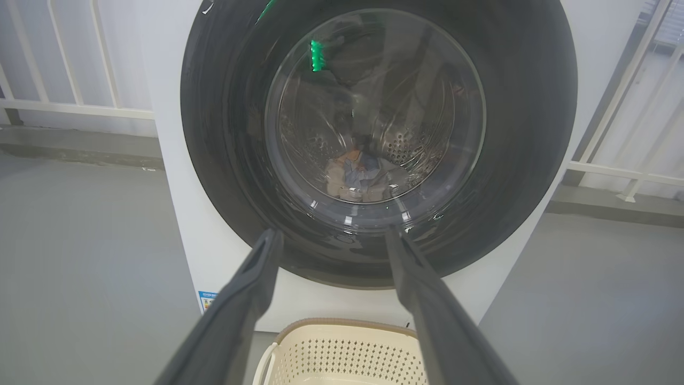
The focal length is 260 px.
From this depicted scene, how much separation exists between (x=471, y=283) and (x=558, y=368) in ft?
1.069

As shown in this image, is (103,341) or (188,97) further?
(103,341)

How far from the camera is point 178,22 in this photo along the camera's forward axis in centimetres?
28.0

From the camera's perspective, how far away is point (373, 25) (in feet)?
0.970

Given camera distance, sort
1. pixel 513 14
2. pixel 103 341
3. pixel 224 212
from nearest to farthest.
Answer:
pixel 513 14
pixel 224 212
pixel 103 341

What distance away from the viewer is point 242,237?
0.386 m

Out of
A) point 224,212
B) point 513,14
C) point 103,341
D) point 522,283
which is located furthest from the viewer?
point 522,283

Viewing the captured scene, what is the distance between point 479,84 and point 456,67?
0.113 feet

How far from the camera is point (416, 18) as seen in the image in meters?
0.281

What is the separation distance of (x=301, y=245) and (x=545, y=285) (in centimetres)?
81.2

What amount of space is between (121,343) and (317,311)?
0.407 metres

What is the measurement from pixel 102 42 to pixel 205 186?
0.797 meters

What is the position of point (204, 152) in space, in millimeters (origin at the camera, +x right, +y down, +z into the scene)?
(-169, -41, 321)

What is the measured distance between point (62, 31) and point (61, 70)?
0.420 feet

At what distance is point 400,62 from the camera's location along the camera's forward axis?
1.064 feet

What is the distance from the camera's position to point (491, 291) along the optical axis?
0.494m

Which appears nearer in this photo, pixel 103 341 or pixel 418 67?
pixel 418 67

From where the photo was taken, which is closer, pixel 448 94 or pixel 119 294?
pixel 448 94

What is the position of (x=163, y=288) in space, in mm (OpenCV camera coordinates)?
(-432, 248, 621)

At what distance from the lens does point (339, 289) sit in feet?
1.587

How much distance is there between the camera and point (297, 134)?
0.373m

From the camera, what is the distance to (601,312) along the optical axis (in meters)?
0.699

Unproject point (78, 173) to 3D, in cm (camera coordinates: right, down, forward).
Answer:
(-87.7, -4.1, 83.3)
